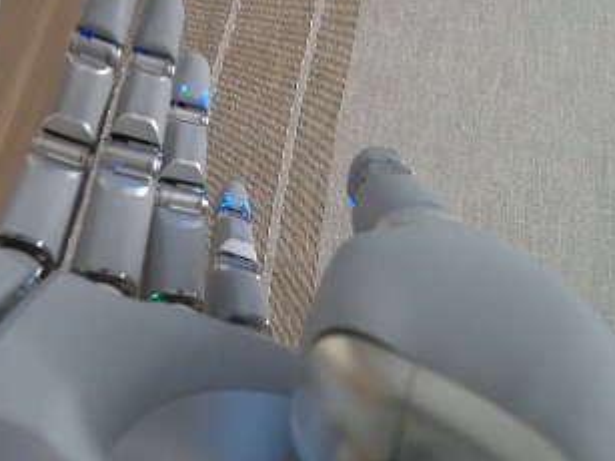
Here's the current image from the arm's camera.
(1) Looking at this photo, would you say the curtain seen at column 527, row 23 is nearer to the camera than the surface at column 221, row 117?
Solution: No
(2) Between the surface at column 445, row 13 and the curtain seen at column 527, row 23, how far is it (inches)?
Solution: That's roughly 4.2 in.
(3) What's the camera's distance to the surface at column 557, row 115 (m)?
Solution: I'd estimate 0.620 m.
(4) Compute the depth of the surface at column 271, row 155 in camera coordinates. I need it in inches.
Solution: That's 20.7 in.
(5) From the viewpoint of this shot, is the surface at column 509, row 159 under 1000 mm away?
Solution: Yes
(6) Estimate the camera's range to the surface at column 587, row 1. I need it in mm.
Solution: 675 mm, roughly.
